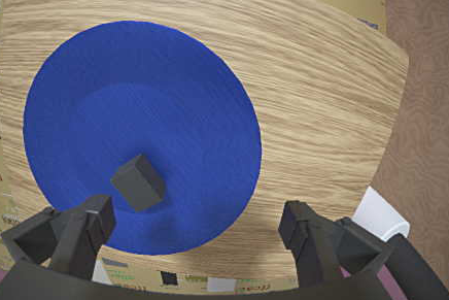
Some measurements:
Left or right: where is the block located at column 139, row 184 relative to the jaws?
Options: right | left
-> left
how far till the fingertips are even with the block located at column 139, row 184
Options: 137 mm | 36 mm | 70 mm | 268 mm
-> 70 mm
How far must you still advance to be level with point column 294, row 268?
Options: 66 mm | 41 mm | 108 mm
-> 108 mm
